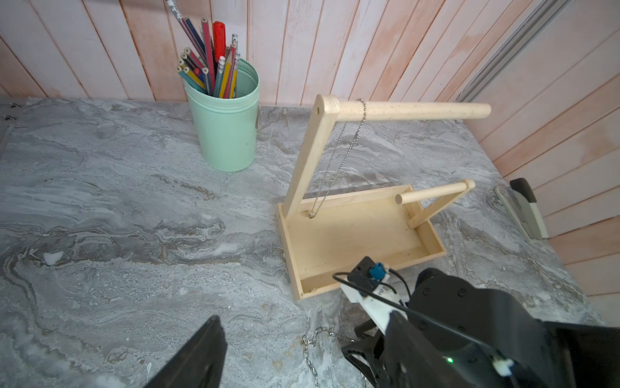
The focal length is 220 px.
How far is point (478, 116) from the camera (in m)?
0.27
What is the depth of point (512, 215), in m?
0.55
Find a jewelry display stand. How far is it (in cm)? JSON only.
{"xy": [375, 222], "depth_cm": 44.5}
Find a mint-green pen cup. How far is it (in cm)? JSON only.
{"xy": [224, 117], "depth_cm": 31.9}
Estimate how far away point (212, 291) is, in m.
0.33
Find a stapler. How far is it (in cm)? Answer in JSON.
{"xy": [517, 198], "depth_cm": 54.6}
